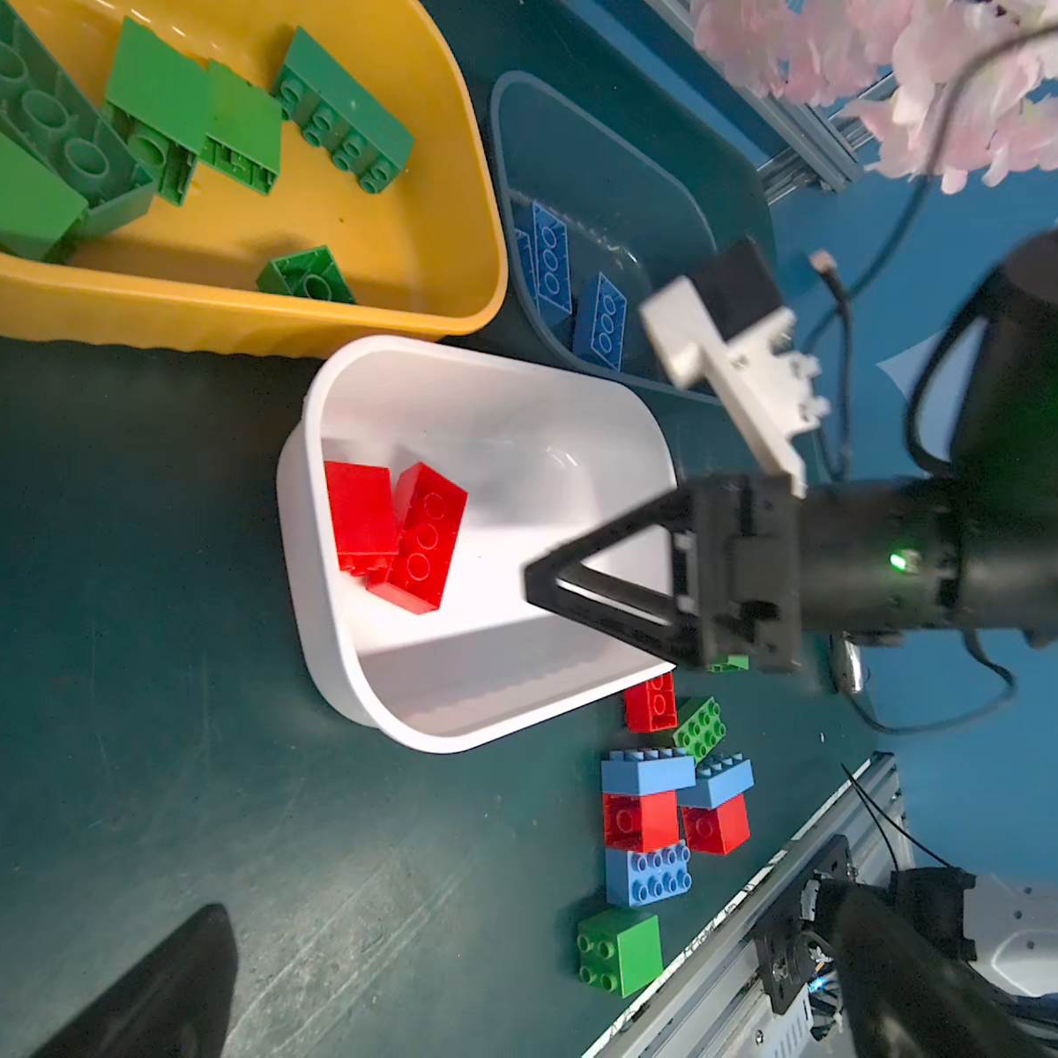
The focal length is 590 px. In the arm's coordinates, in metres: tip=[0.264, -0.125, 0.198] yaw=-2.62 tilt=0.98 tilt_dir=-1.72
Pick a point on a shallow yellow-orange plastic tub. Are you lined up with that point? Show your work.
Shallow yellow-orange plastic tub: pixel (155, 284)
Going straight down, the gripper lands at: (195, 818)
Offset right in the picture: about -0.047 m
Offset up in the picture: about 0.156 m
Picture right, in the arm's axes = (cos(yaw), sin(yaw)) = (cos(-2.62), sin(-2.62)) = (-0.867, -0.498)
Picture up, in the arm's axes = (-sin(yaw), cos(yaw)) = (0.498, -0.867)
Move = offset right * picture right + offset up * picture up = -0.047 * (-0.867, -0.498) + 0.156 * (0.498, -0.867) = (0.118, -0.112) m
New position = tip + move = (0.264, -0.125) + (0.118, -0.112) = (0.382, -0.237) m
Distance to move = sqrt(0.118^2 + (-0.112)^2) = 0.163 m
Lined up (within 0.02 m)? 0.163 >= 0.02, so no
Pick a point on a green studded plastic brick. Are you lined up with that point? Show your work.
Green studded plastic brick: pixel (620, 949)
Going straight down, the gripper lands at: (195, 818)
Offset right in the picture: about 0.219 m
Offset up in the picture: about -0.081 m
Picture right, in the arm's axes = (cos(yaw), sin(yaw)) = (cos(-2.62), sin(-2.62)) = (-0.867, -0.498)
Picture up, in the arm's axes = (-sin(yaw), cos(yaw)) = (0.498, -0.867)
Move = offset right * picture right + offset up * picture up = 0.219 * (-0.867, -0.498) + (-0.081) * (0.498, -0.867) = (-0.230, -0.039) m
New position = tip + move = (0.264, -0.125) + (-0.230, -0.039) = (0.034, -0.164) m
Distance to move = sqrt((-0.230)^2 + (-0.039)^2) = 0.233 m
Lined up (within 0.02 m)? 0.233 >= 0.02, so no
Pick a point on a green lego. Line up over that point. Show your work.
Green lego: pixel (331, 108)
Going straight down, the gripper lands at: (195, 818)
Offset right in the picture: about 0.012 m
Offset up in the picture: about 0.296 m
Picture right, in the arm's axes = (cos(yaw), sin(yaw)) = (cos(-2.62), sin(-2.62)) = (-0.867, -0.498)
Picture up, in the arm's axes = (-sin(yaw), cos(yaw)) = (0.498, -0.867)
Move = offset right * picture right + offset up * picture up = 0.012 * (-0.867, -0.498) + 0.296 * (0.498, -0.867) = (0.137, -0.263) m
New position = tip + move = (0.264, -0.125) + (0.137, -0.263) = (0.401, -0.388) m
Distance to move = sqrt(0.137^2 + (-0.263)^2) = 0.297 m
Lined up already (within 0.02 m)? 0.297 >= 0.02, so no
